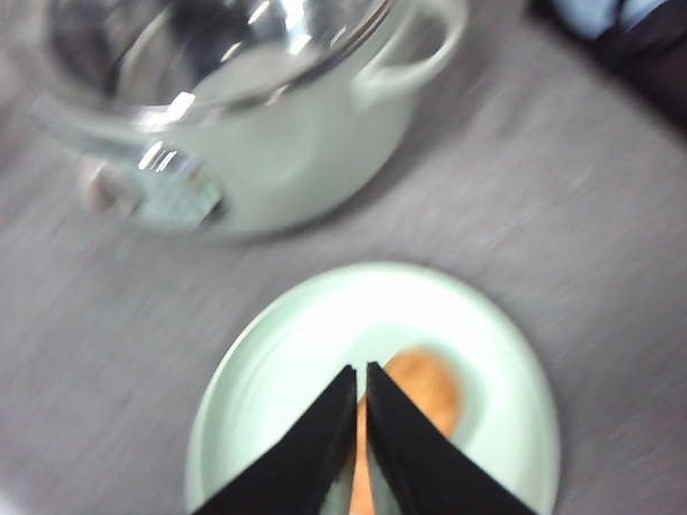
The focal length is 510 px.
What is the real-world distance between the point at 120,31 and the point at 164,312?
0.216 meters

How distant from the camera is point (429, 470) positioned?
77 mm

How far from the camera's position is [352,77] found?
27.1 centimetres

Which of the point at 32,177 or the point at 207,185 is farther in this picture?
the point at 32,177

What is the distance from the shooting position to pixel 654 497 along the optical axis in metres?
0.280

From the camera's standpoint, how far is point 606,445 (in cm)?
29.4

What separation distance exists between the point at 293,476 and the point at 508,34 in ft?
1.446

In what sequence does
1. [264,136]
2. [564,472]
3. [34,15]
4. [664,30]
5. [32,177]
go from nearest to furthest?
[264,136], [564,472], [34,15], [664,30], [32,177]

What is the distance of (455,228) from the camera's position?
0.365 m

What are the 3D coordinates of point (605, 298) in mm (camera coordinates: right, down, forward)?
(170, 27, 329)

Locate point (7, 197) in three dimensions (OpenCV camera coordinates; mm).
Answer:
(-271, -48, 425)

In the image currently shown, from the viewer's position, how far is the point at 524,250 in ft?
1.152

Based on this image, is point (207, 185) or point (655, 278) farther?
point (655, 278)

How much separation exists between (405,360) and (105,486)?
7.91 inches

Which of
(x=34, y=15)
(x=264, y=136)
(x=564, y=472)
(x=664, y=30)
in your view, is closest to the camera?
(x=264, y=136)

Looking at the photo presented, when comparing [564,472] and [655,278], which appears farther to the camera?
[655,278]

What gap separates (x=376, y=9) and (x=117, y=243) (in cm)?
25.3

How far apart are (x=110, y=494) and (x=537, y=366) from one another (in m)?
0.273

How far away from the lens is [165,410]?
336mm

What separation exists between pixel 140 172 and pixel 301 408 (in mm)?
167

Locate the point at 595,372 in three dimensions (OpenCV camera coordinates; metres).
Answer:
(0.155, 0.071, 0.312)

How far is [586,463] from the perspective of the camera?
0.959 ft

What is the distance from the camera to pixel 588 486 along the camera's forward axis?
0.942 ft
